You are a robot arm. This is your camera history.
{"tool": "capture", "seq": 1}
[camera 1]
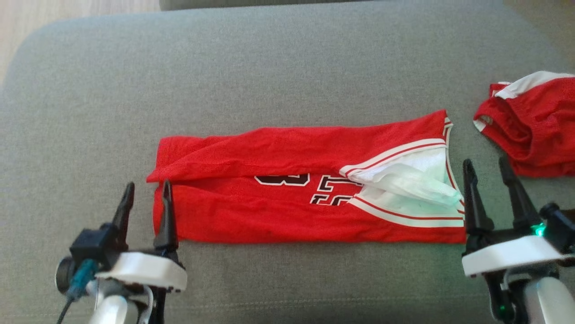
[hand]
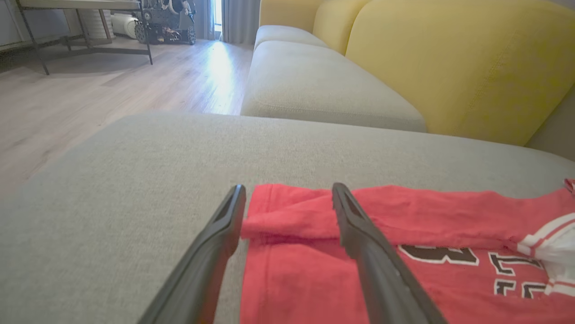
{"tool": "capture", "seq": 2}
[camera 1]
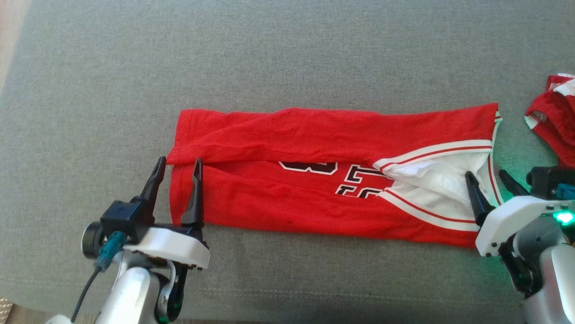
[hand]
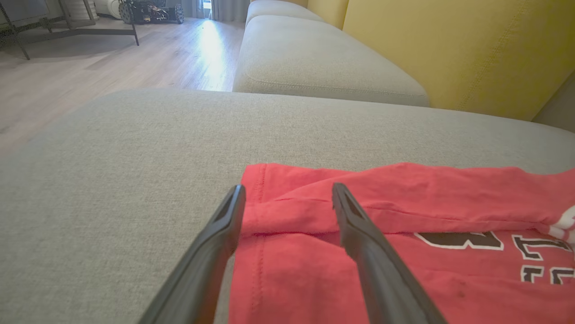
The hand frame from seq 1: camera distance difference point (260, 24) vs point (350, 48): 1.144 m.
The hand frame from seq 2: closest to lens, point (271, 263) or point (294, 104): Point (271, 263).
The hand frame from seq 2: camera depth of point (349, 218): 0.082 m.
